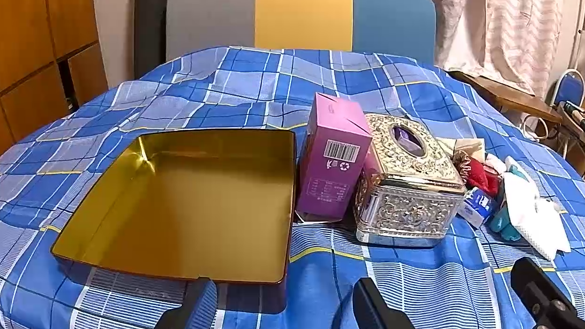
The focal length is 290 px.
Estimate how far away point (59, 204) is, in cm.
39.6
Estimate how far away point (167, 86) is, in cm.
77.4
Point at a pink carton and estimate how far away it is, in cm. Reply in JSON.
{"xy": [338, 136], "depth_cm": 27.8}
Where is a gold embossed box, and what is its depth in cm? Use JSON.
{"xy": [411, 189], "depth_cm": 27.8}
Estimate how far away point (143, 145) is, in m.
0.459
